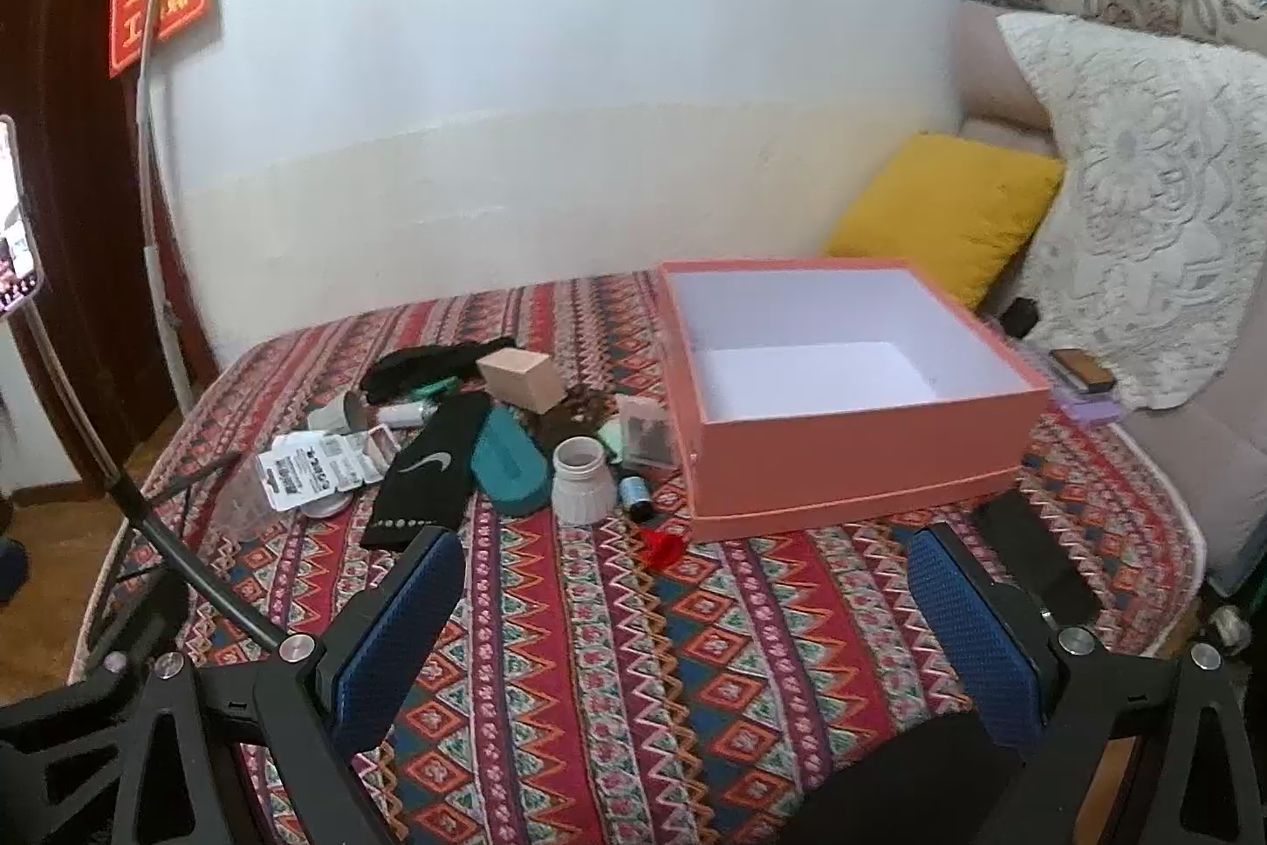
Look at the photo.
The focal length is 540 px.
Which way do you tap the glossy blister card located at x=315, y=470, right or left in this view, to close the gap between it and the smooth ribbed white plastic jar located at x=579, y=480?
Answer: right
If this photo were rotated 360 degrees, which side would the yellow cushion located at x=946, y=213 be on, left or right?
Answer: right
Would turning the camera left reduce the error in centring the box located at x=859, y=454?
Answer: no
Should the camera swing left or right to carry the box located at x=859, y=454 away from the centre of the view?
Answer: left
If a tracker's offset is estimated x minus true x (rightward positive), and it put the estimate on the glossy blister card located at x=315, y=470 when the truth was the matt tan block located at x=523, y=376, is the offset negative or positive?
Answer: negative
